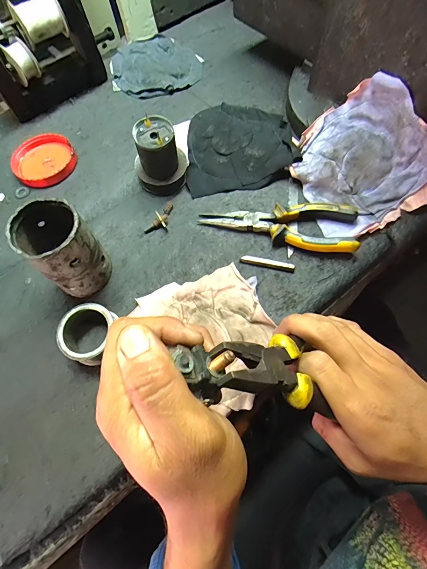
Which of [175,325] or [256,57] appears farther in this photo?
[256,57]

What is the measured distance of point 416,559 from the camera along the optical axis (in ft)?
0.885

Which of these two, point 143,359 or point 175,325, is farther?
point 175,325

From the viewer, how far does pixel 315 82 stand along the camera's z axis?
44.0 centimetres

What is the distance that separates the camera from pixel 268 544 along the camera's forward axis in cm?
41.6

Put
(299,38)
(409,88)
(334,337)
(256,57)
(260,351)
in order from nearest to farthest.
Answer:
(260,351) < (334,337) < (409,88) < (299,38) < (256,57)

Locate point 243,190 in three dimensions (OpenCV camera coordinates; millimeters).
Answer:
(41, -130, 428)

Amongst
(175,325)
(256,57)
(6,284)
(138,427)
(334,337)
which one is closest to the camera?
(138,427)

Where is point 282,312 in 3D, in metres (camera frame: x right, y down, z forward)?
(0.080, 0.032, 0.354)

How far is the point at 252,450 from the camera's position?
0.487 metres

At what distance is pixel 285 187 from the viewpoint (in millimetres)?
426

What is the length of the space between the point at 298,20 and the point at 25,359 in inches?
22.40

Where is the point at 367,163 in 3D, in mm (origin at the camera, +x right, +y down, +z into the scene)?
(197, -156, 397)

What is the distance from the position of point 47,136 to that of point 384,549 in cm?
63.2

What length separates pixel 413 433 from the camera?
0.210 meters

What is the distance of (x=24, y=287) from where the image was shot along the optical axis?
387 mm

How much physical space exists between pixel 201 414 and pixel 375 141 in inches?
15.67

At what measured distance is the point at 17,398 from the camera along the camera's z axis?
34.2cm

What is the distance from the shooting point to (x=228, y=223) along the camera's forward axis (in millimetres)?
398

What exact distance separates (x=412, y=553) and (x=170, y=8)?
2.887ft

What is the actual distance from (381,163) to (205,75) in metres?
0.353

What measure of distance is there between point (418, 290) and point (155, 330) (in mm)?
1295

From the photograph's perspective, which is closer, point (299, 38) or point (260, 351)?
point (260, 351)
